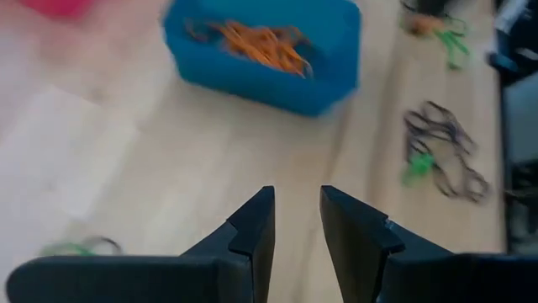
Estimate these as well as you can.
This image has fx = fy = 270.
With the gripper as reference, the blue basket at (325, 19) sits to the right.
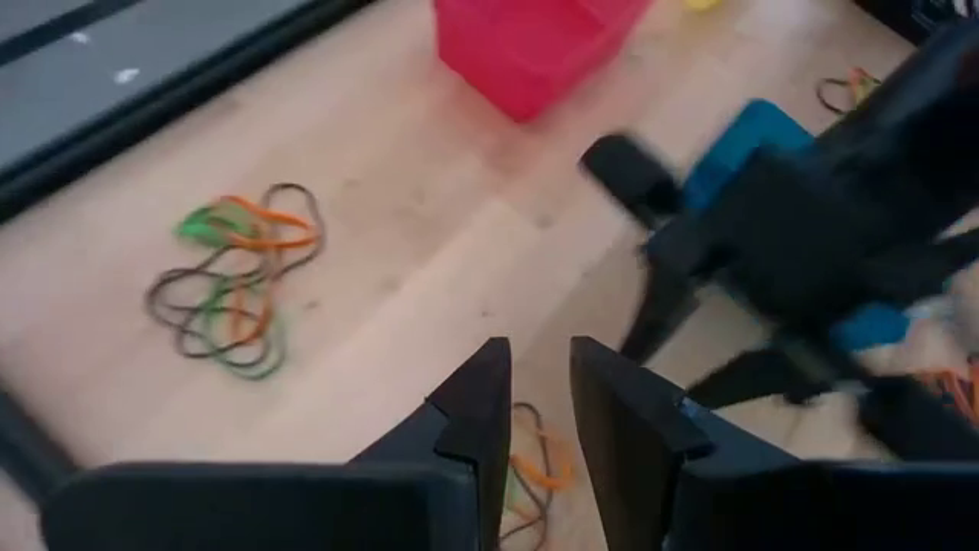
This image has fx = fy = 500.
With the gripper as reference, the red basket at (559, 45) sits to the right.
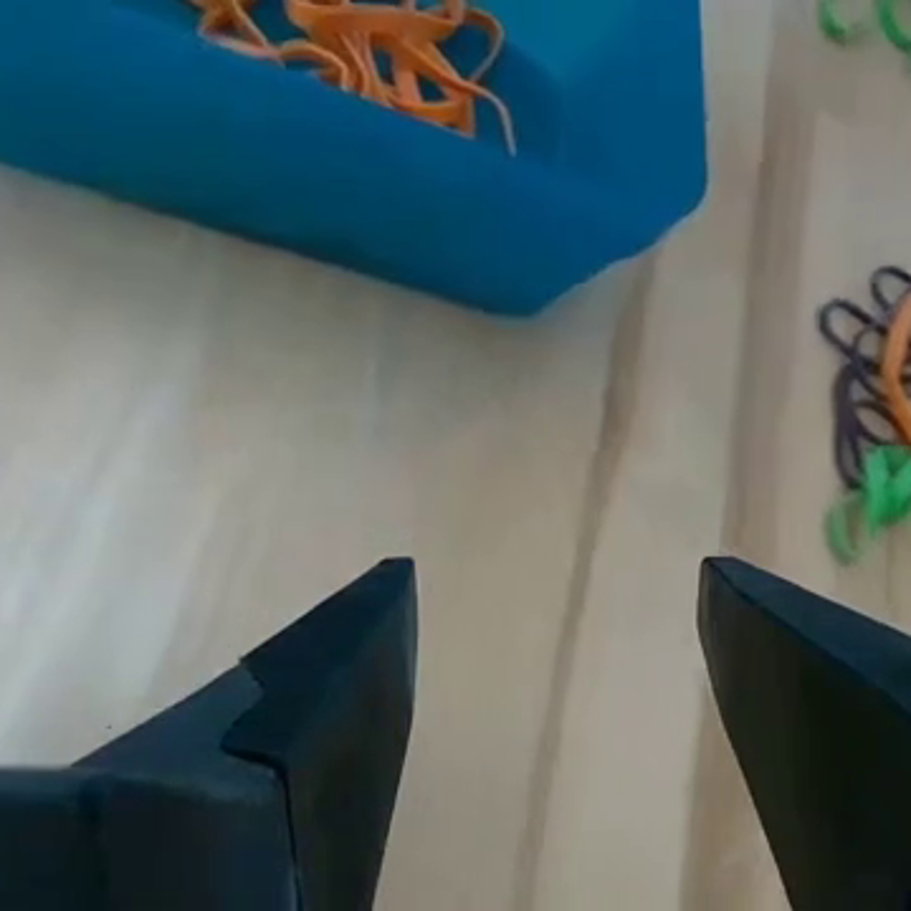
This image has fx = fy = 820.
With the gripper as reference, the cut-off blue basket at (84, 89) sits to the left.
